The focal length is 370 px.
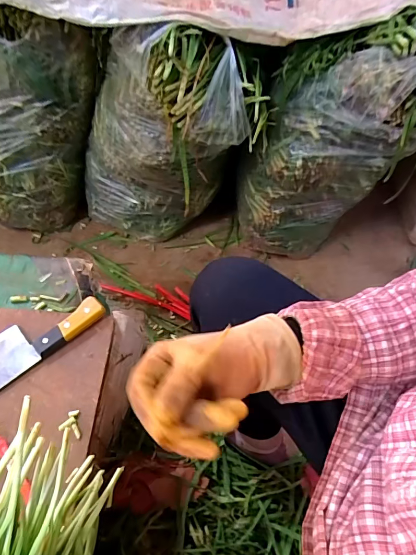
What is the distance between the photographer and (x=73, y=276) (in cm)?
54.2

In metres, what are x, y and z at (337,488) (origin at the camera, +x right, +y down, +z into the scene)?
(0.126, 0.209, 0.333)

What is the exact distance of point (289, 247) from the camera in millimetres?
959

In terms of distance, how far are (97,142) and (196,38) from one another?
30.6 centimetres

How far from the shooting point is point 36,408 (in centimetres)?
41.3

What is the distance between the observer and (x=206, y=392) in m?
0.282

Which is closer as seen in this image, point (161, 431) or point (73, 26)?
point (161, 431)

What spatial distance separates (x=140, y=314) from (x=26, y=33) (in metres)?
0.578

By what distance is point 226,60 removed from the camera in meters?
0.702

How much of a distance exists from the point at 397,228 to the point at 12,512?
44.67 inches

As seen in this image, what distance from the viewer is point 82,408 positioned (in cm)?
41.7

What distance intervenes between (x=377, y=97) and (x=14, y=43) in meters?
0.641

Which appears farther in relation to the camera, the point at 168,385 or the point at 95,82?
the point at 95,82

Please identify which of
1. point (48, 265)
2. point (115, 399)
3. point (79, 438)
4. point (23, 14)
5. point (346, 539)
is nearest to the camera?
point (346, 539)

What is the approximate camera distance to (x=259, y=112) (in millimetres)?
759

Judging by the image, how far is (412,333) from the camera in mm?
338

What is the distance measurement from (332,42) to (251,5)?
6.79 inches

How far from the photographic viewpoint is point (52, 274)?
1.780ft

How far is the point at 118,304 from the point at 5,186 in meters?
0.384

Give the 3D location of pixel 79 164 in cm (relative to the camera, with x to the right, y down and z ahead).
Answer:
(-32.6, -26.5, 97.7)

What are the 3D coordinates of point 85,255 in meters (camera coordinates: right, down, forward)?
(-0.333, -0.042, 1.015)

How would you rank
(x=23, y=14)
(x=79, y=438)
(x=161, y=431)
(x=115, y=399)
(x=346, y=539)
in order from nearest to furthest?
(x=161, y=431)
(x=346, y=539)
(x=79, y=438)
(x=115, y=399)
(x=23, y=14)

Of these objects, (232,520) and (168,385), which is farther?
(232,520)
